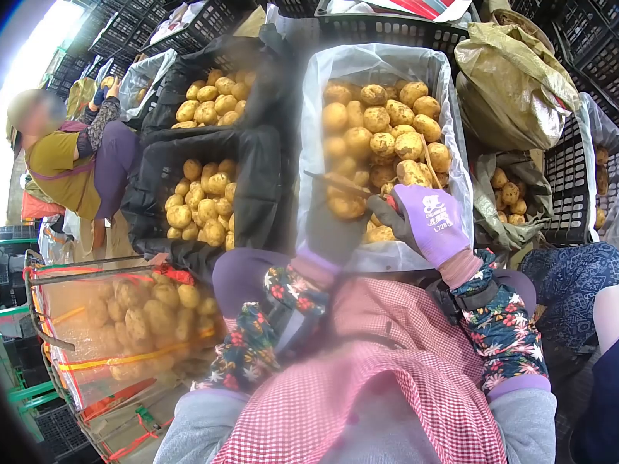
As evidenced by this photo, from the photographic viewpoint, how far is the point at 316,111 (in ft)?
1.596

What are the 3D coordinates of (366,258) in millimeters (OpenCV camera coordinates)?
(102, 47, 419)

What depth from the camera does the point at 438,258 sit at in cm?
25.9

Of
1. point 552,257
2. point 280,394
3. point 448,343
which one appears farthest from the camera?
point 552,257

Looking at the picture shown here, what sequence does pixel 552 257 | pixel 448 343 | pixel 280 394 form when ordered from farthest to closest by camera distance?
pixel 552 257, pixel 448 343, pixel 280 394

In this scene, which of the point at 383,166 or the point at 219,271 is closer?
the point at 219,271

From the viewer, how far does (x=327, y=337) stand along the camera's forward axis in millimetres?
365

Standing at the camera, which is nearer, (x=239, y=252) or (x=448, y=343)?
(x=448, y=343)

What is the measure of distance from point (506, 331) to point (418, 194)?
0.693ft

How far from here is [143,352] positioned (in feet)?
1.337

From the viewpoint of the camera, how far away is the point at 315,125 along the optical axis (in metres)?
0.485

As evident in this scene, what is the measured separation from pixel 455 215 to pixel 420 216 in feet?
0.171

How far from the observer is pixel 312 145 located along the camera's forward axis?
0.478 m

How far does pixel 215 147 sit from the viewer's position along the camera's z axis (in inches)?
23.22

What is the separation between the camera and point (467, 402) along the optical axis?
13.7cm

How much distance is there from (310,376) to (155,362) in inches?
20.42

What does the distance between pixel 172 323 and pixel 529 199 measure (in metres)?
1.038

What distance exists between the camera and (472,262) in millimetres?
239

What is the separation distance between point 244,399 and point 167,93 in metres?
0.949

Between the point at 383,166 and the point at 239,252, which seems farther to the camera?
the point at 383,166

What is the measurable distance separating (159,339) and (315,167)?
544 millimetres

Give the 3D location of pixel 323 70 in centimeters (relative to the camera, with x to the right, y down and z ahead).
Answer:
(2.2, -37.3, 45.8)

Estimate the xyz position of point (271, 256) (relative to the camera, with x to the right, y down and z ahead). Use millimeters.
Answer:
(-63, 40, 397)
